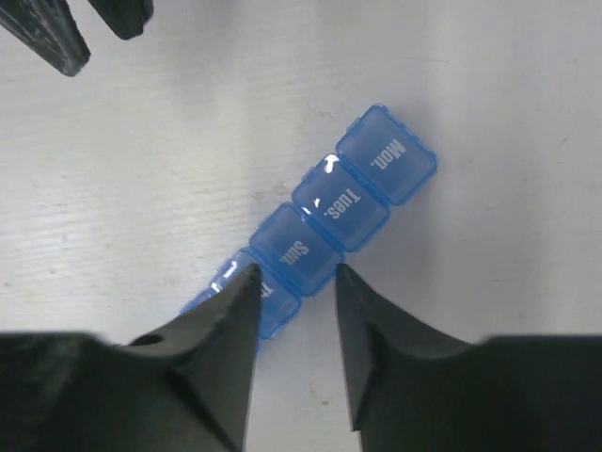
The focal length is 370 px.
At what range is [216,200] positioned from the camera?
0.19 m

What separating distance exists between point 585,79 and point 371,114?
4.03 inches

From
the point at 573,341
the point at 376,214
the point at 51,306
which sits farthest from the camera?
the point at 51,306

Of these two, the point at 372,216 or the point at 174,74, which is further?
the point at 174,74

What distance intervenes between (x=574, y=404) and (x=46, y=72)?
0.789ft

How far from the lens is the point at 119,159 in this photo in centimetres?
18.9

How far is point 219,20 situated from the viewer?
0.18 m

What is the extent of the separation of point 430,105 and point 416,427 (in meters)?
0.15

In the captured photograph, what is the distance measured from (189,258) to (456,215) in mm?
137

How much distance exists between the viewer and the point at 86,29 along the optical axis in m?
0.18

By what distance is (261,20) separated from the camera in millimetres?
175

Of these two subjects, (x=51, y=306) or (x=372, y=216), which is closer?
(x=372, y=216)

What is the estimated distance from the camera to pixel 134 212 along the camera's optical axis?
0.629 feet

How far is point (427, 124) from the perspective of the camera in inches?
6.84

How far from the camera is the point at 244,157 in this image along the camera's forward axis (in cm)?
18.3

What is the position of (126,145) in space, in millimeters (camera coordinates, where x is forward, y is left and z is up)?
(188, 91, 43)

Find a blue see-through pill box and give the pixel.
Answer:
[340, 206]

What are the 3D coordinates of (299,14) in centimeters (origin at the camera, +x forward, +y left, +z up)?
(17.3, 0.1, 10.2)
